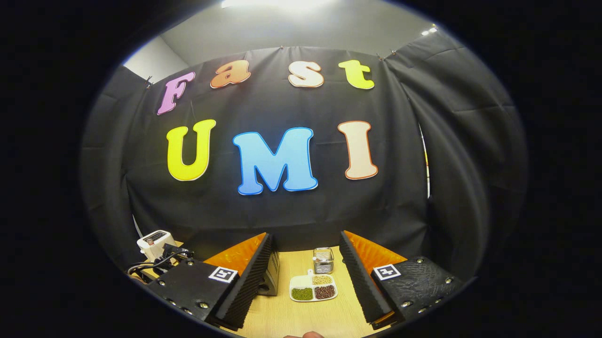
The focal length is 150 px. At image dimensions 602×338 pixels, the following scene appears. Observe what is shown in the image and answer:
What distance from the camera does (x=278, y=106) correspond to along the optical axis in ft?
1.969

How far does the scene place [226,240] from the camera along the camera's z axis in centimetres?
66.6

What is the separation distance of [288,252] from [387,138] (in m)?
0.807

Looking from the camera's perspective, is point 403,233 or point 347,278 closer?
point 347,278

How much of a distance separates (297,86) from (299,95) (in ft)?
0.199

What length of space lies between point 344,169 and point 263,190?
0.364 m

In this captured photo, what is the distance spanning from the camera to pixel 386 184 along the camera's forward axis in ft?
2.164

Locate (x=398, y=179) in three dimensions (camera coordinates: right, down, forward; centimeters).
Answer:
(48.3, 3.8, 64.6)

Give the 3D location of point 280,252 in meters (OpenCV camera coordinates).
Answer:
(-0.105, 0.446, 0.638)

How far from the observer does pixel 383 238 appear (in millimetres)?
667

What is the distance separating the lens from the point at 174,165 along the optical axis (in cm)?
55.0

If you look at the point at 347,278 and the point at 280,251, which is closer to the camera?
the point at 347,278

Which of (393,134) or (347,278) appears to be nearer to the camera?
(347,278)

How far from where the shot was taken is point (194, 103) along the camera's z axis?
555mm

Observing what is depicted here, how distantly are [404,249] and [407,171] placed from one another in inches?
21.07

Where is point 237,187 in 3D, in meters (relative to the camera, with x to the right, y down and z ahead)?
(-0.278, 0.074, 0.604)

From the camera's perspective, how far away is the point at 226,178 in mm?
596

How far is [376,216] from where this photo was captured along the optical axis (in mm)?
667

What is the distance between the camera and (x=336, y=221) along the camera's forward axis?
2.132 feet

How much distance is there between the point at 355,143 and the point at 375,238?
0.573 metres

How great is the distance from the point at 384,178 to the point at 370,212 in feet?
0.656
